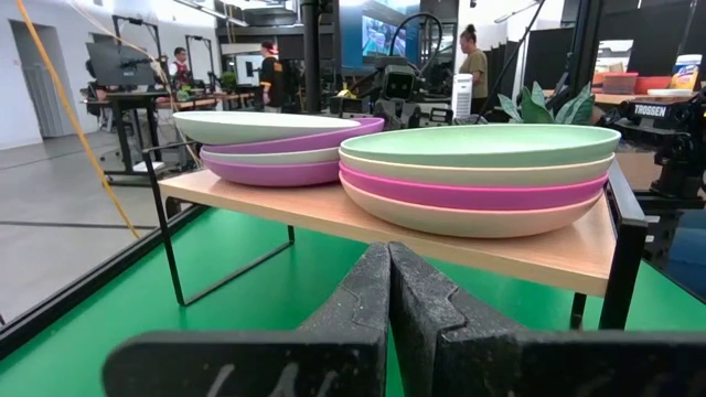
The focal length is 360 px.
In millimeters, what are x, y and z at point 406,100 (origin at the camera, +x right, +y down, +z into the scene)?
(83, -167, 591)

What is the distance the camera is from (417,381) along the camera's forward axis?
0.074 m

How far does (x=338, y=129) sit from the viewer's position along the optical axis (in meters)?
0.330

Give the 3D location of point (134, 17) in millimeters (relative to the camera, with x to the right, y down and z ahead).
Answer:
(-2841, -2363, 4519)

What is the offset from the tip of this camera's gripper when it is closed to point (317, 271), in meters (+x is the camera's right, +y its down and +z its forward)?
(-0.063, 0.076, 0.377)

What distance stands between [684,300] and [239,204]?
0.492 metres

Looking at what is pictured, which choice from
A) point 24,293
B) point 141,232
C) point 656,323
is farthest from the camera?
point 141,232

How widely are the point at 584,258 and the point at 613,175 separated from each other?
0.081 m

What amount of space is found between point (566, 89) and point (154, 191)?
0.727m

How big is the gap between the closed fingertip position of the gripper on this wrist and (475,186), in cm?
10.6

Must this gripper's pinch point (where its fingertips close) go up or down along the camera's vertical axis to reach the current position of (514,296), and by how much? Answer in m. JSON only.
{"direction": "down", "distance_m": 0.091}

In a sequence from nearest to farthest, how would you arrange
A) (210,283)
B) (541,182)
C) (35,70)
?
(541,182)
(210,283)
(35,70)

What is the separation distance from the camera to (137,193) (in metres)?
3.669

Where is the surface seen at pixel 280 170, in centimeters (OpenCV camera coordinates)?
(-6.7, -2.8, 31.6)

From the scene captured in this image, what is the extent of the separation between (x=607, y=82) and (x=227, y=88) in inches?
176.34

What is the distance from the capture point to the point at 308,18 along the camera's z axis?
43.31 inches

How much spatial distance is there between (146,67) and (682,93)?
452.3 cm

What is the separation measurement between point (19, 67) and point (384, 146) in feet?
22.325

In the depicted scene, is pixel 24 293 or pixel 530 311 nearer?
pixel 530 311

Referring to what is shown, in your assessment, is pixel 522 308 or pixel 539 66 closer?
pixel 522 308

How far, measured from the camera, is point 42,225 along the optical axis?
2.886 metres

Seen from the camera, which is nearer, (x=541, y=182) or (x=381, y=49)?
(x=541, y=182)

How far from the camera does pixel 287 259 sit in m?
0.519

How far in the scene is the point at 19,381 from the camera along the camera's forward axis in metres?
0.313

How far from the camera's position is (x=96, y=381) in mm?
312

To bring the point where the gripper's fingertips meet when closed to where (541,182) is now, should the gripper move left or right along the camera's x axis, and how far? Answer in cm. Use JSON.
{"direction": "right", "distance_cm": 9.1}

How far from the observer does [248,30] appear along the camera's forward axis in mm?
4969
